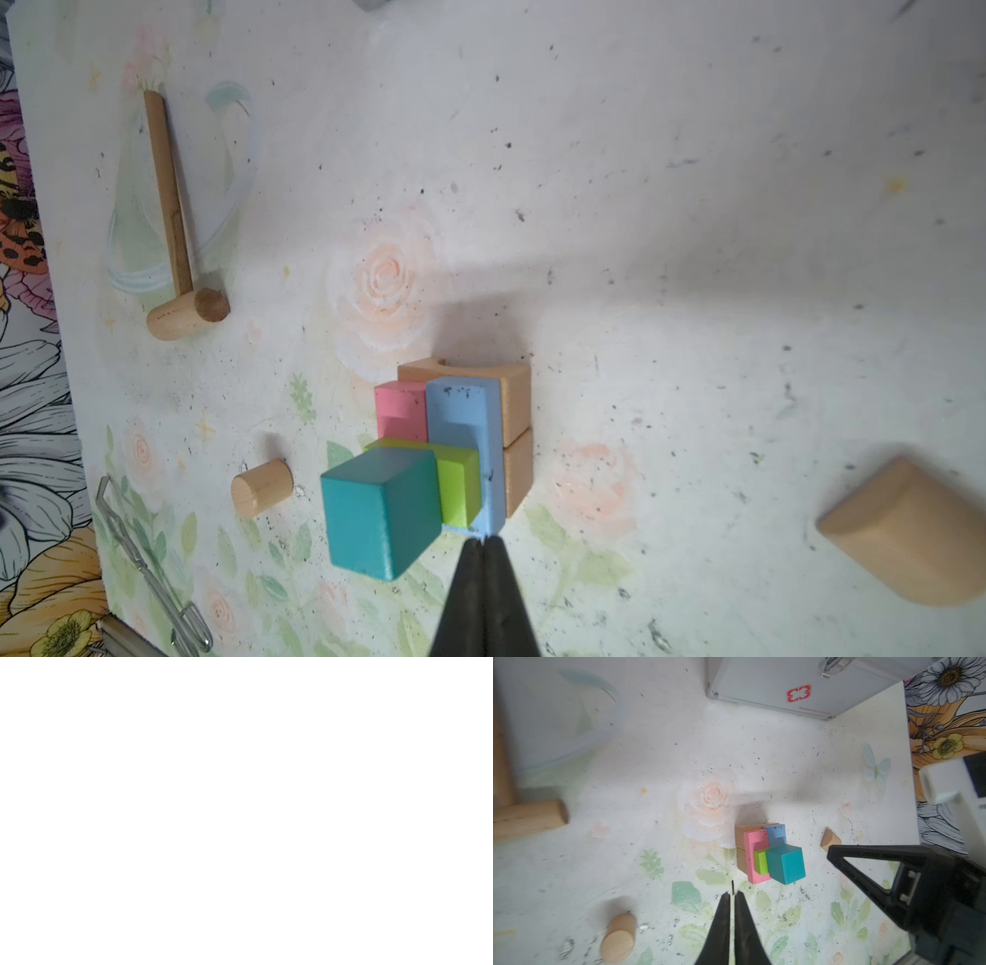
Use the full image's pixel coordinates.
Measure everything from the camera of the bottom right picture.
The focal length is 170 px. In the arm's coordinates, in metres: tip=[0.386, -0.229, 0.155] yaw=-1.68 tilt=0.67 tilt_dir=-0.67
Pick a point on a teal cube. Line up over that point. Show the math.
Teal cube: at (786, 864)
Spot straight below the gripper: (689, 856)
Gap right in the picture ~ 0.085 m
Gap up in the picture ~ 0.000 m
Picture right, in the arm's axes = (cos(yaw), sin(yaw)) = (cos(-1.68), sin(-1.68)) = (-0.109, -0.994)
Picture up, in the arm's axes = (-sin(yaw), cos(yaw)) = (0.994, -0.109)
Move = gap right * picture right + gap up * picture up = 0.085 * (-0.109, -0.994) + 0.000 * (0.994, -0.109) = (-0.009, -0.084) m
Goal = tip + move = (0.386, -0.229) + (-0.009, -0.084) = (0.377, -0.313) m
Distance to move = sqrt((-0.009)**2 + (-0.084)**2) = 0.084 m
Lined up before moving (within 0.02 m)? 0.084 >= 0.02, so no
